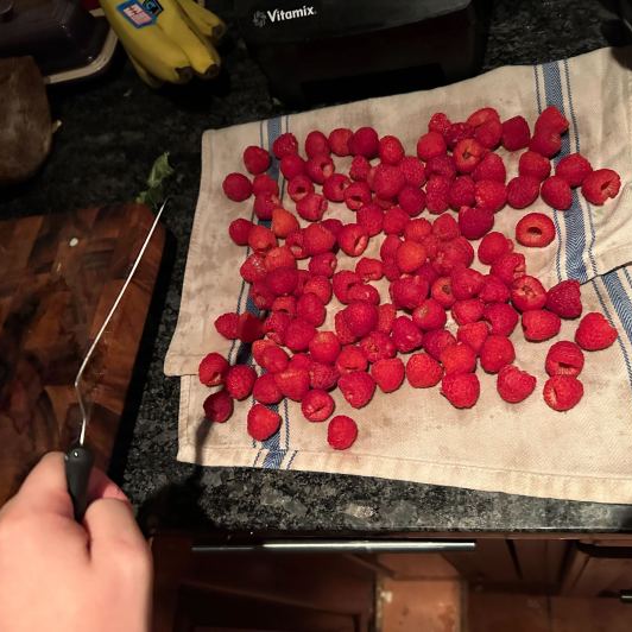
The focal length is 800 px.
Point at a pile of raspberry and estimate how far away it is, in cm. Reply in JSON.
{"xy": [409, 271], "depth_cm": 58.5}
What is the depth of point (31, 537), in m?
0.378
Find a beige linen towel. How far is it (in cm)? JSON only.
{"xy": [579, 248], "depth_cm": 56.0}
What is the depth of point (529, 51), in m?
0.671
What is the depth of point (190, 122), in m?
0.738
